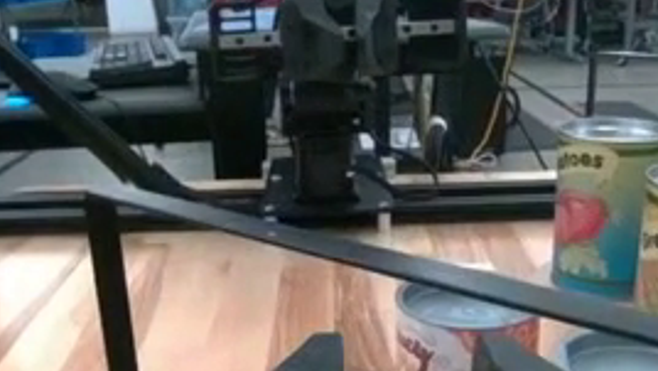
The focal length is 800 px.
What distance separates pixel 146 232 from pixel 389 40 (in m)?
0.322

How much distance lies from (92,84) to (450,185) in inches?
27.17

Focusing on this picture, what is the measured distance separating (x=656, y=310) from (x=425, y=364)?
0.382ft

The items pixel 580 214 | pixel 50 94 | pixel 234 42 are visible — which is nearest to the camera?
pixel 580 214

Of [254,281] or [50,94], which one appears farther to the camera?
[50,94]

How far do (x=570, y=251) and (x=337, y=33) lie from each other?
0.682ft

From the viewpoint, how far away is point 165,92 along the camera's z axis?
134.3 cm

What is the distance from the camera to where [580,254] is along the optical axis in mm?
482

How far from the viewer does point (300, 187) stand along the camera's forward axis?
30.43 inches

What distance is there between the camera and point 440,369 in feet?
1.067

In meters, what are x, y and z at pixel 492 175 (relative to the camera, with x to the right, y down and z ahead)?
(0.175, -0.010, 0.854)

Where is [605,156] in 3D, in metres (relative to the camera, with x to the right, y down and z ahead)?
(0.162, -0.017, 0.465)

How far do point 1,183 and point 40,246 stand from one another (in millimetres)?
235

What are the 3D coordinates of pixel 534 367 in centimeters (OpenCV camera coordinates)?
(2.4, 2.1, 9.1)

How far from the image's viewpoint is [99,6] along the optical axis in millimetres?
3866

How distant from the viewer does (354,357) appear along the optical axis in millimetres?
492

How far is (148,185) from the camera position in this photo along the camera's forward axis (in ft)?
2.686

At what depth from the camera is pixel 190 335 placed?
532mm

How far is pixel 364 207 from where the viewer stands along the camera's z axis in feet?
2.497

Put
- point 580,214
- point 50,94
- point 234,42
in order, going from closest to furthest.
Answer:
point 580,214, point 234,42, point 50,94

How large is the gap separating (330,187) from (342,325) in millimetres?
251
